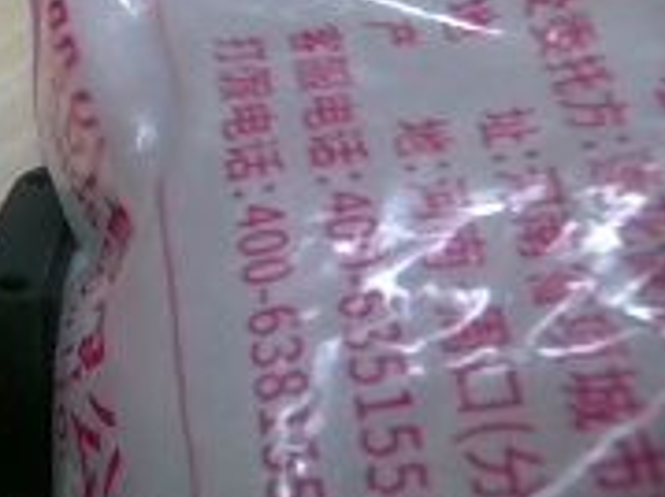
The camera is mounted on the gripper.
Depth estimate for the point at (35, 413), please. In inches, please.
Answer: Its depth is about 3 inches.
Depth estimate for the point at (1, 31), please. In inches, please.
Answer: Its depth is about 5 inches.
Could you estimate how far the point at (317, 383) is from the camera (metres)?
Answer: Its depth is about 0.06 metres.
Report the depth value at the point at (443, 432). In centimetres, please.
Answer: Close to 6 centimetres.
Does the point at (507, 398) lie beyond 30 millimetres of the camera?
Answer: Yes
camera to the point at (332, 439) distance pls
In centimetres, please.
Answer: Its depth is about 6 centimetres.
